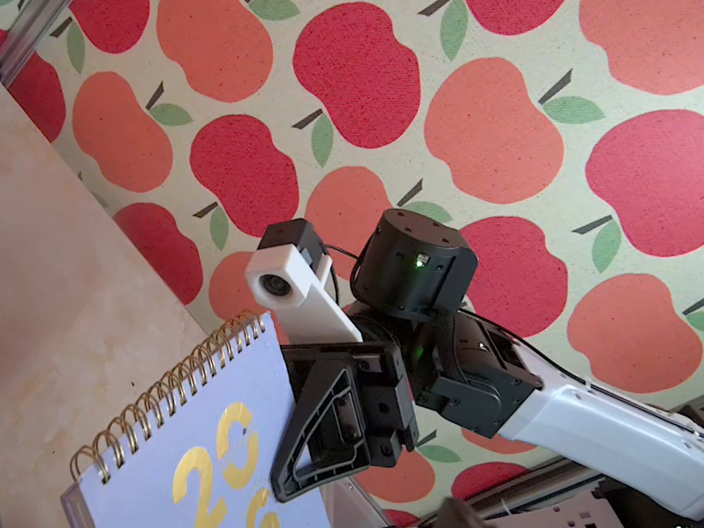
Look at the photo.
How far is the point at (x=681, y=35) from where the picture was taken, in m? 0.682 meters
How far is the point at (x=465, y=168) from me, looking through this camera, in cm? 72.7 centimeters
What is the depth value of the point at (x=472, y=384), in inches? 14.7 inches
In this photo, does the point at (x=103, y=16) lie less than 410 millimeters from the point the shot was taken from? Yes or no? no
